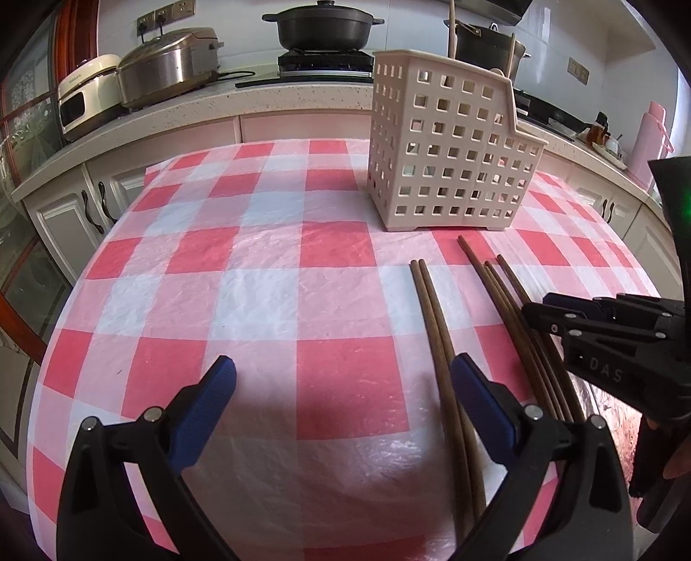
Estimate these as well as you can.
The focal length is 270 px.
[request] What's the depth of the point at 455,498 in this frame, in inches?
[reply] 4 inches.
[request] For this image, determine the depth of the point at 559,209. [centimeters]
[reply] 31 centimeters.
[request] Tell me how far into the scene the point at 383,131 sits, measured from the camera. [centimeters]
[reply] 19 centimeters.
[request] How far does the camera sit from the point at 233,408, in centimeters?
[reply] 12 centimeters.
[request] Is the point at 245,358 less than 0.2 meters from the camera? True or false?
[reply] True.
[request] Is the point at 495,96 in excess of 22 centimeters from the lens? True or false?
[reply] False.
